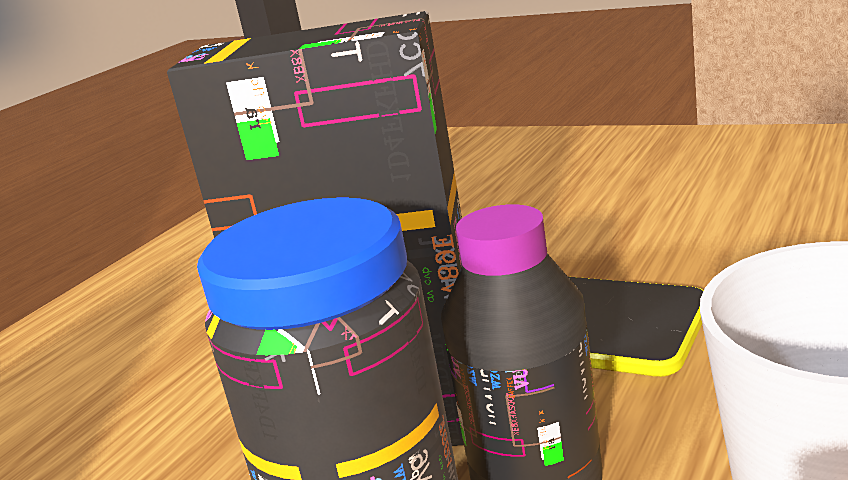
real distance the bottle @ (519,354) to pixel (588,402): 4.0 centimetres
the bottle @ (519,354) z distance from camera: 30.0 centimetres
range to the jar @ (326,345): 23.5 centimetres
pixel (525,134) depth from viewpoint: 74.3 centimetres
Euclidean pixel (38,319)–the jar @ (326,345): 39.8 centimetres
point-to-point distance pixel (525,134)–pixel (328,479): 52.8 centimetres
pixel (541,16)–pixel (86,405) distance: 446.6 centimetres
